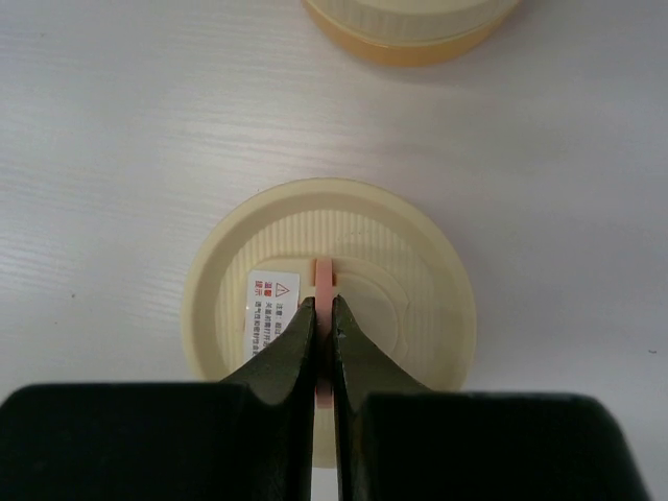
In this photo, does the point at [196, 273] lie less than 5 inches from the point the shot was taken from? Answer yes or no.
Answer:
No.
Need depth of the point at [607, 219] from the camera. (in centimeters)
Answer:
20.2 centimeters.
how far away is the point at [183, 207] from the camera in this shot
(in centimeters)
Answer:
22.3 centimeters.
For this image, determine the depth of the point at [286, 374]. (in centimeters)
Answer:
8.4 centimeters.
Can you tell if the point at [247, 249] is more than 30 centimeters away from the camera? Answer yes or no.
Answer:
No.
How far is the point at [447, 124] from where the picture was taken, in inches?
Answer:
8.0 inches.
